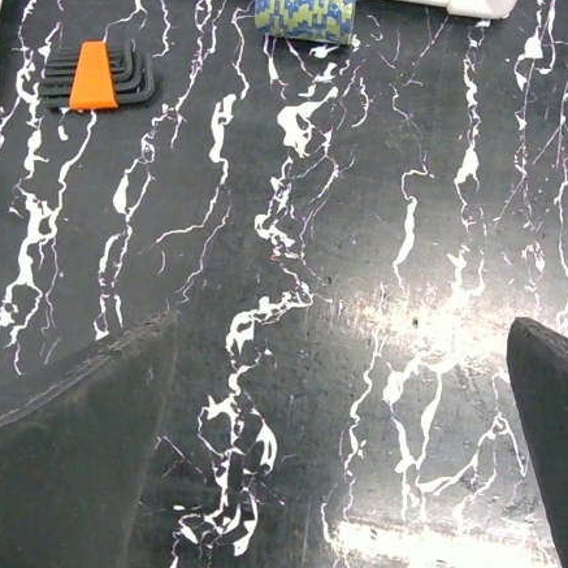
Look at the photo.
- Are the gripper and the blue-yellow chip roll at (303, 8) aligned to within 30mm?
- no
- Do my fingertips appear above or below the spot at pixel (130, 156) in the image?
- below
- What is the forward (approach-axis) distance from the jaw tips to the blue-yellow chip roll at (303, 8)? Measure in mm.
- about 294mm
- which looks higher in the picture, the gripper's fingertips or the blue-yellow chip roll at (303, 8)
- the blue-yellow chip roll at (303, 8)
